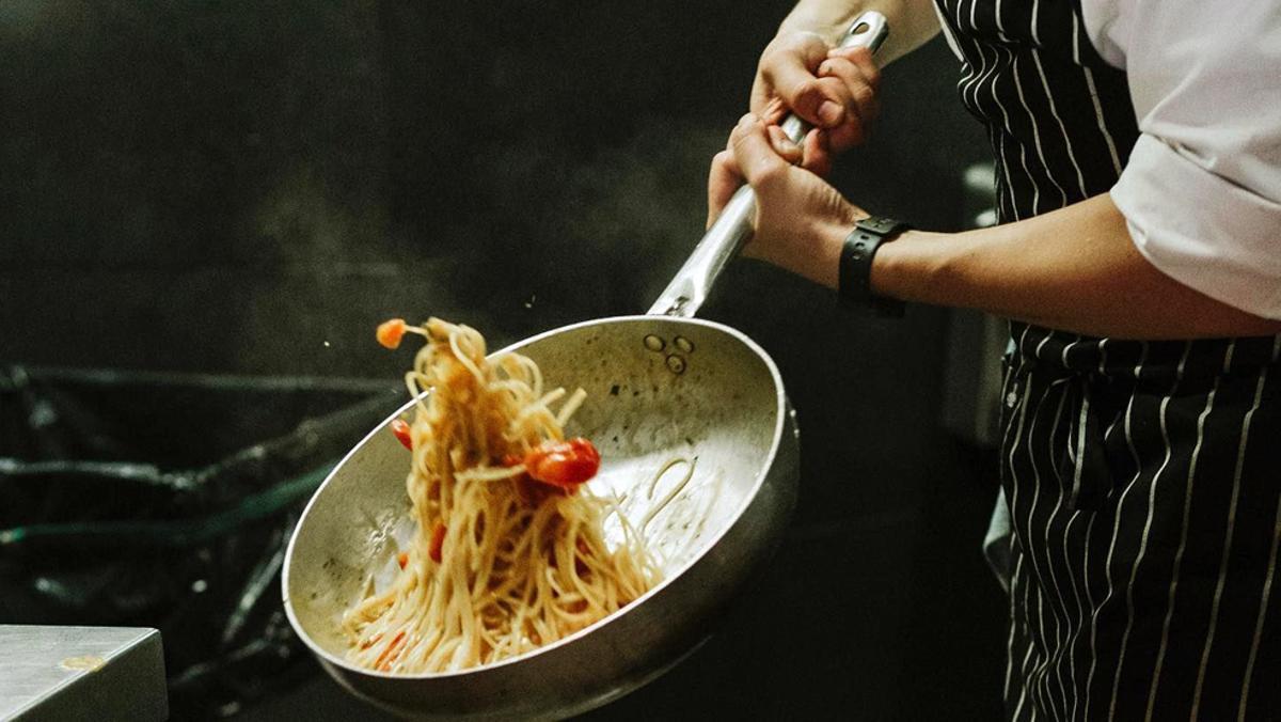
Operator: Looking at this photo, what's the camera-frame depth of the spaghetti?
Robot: 1077 millimetres
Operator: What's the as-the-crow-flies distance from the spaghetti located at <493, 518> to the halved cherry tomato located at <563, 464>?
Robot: 73 millimetres
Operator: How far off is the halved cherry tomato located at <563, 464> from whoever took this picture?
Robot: 1029 millimetres
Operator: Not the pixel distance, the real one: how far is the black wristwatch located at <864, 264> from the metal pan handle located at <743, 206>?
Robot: 91 millimetres
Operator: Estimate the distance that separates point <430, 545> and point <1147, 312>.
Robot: 429 millimetres
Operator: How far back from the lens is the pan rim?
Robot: 949 millimetres
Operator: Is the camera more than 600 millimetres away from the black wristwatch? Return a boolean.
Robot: True
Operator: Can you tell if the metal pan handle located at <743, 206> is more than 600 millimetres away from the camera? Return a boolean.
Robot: True
